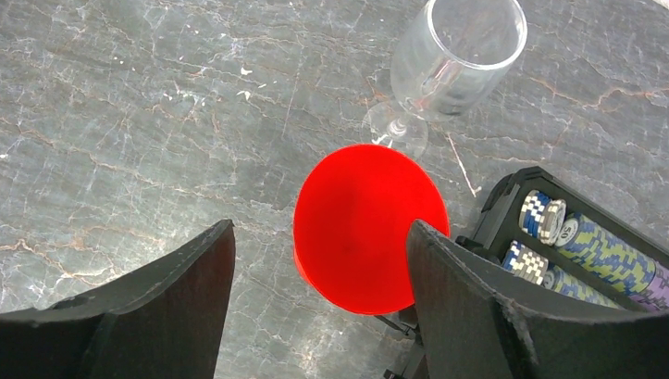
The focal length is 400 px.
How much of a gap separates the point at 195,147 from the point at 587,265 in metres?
0.350

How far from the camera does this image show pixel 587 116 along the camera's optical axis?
16.74 inches

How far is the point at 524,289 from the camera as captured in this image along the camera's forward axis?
3.31 inches

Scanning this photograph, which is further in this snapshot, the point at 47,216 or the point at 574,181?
the point at 574,181

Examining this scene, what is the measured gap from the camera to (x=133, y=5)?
38.9cm

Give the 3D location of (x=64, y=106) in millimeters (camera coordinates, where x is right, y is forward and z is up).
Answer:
(-249, 358, 77)

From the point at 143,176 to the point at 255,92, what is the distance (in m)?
0.130

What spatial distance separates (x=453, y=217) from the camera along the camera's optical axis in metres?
0.382

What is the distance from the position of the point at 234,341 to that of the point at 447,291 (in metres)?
0.277

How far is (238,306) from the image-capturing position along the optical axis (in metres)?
0.340

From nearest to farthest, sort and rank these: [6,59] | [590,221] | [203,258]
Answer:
[203,258] → [590,221] → [6,59]

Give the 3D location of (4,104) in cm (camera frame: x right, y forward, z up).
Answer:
(-30.1, 35.2, 7.7)

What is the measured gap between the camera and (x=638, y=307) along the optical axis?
0.329 metres

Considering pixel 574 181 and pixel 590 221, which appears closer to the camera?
pixel 590 221

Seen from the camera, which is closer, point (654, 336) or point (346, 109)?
point (654, 336)

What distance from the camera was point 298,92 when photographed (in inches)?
15.35

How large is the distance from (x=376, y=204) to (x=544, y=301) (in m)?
0.133

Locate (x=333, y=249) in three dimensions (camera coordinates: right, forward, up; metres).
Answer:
(-0.001, 0.198, -0.030)

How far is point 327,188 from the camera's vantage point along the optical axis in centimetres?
20.1

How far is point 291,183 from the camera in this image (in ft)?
1.212

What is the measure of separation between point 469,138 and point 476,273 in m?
0.332

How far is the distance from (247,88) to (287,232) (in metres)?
0.144

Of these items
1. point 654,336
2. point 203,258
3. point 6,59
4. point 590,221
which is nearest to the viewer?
point 654,336
